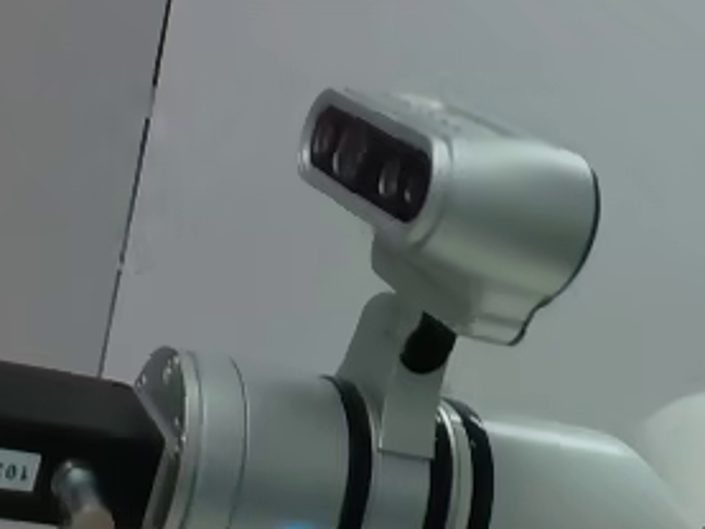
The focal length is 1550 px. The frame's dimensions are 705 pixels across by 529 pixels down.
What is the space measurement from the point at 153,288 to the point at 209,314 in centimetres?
3.8

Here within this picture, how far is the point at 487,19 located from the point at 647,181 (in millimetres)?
133

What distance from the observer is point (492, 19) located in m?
0.896

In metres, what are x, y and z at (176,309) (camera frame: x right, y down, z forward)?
(-0.104, 0.026, 0.915)

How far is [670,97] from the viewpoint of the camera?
2.839 ft

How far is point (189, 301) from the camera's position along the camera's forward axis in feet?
2.998

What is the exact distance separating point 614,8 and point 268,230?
0.234m

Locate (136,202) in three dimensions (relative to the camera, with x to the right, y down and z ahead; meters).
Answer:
(-0.129, -0.037, 0.931)

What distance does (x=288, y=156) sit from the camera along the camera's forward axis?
0.912m

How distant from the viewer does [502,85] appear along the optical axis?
34.98 inches

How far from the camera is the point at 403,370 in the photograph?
1.262ft

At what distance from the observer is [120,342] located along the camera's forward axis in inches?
36.22

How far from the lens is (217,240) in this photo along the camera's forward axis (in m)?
0.915

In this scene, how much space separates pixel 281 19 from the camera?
0.926 meters

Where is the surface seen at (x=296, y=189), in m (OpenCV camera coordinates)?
(-0.033, -0.044, 0.908)
